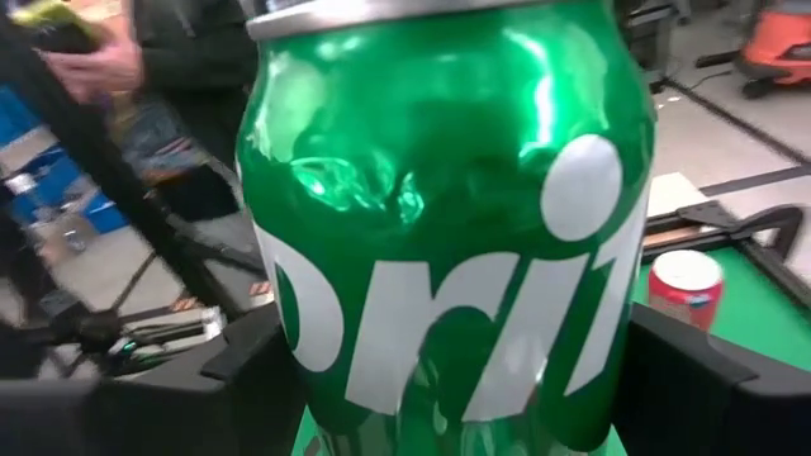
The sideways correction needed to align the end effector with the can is 0.6 centimeters left.
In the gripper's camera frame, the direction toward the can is up.
